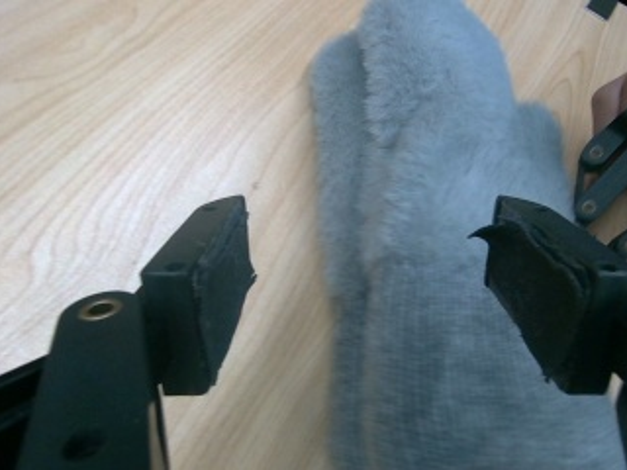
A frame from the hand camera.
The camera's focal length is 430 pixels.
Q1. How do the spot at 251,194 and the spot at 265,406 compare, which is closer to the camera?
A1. spot at 265,406

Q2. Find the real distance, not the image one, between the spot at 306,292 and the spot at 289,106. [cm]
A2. 10.6

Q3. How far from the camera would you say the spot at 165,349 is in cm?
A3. 7.9

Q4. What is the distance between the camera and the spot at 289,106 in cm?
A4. 23.0

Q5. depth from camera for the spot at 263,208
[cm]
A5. 19.8

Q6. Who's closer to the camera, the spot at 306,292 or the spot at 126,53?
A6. spot at 306,292

